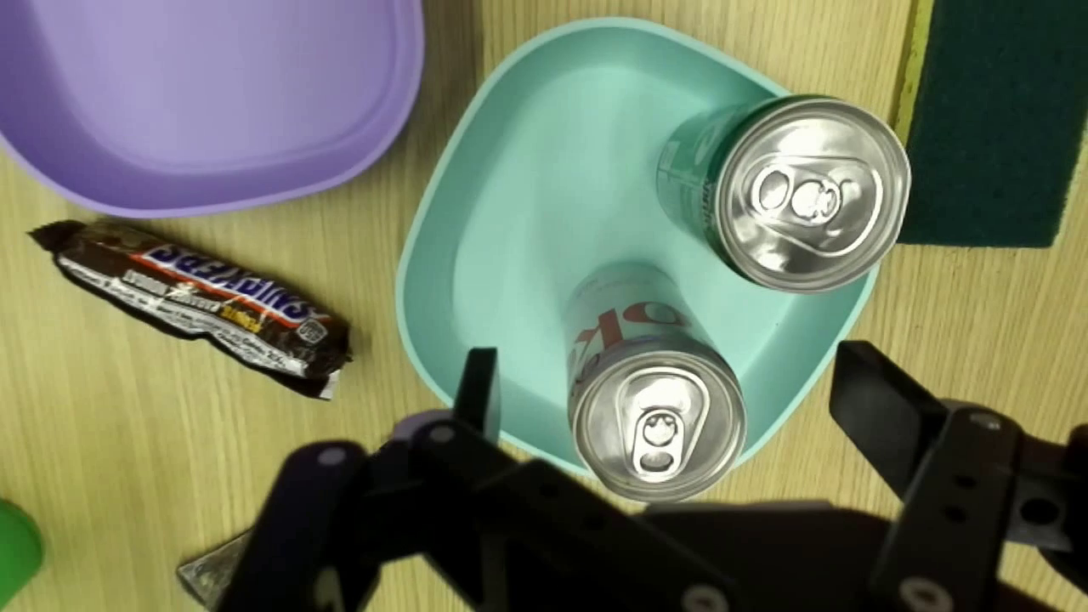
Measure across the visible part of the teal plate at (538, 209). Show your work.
True size ≈ 18.5 cm
Edge pixels: (446, 148), (824, 367)
Size in the image = √((824 − 446)² + (367 − 148)²) = 437 px
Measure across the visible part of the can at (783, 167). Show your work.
True size ≈ 5.3 cm
Edge pixels: (783, 98), (783, 290)
Size in the image = 290 − 98 = 192 px
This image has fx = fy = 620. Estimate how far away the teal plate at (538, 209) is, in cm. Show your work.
Depth = focal length × true size / size in the image = 620 × 18.5 / 437 = 26.2 cm
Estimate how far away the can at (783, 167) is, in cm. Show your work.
Depth = focal length × true size / size in the image = 620 × 5.3 / 192 = 17.1 cm
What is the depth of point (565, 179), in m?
0.28
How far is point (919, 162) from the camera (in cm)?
26.3
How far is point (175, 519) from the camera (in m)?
0.33
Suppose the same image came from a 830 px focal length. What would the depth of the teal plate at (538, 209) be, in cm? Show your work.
Depth = focal length × true size / size in the image = 830 × 18.5 / 437 = 35.1 cm
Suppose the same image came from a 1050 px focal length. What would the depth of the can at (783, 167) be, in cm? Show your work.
Depth = focal length × true size / size in the image = 1050 × 5.3 / 192 = 29.0 cm
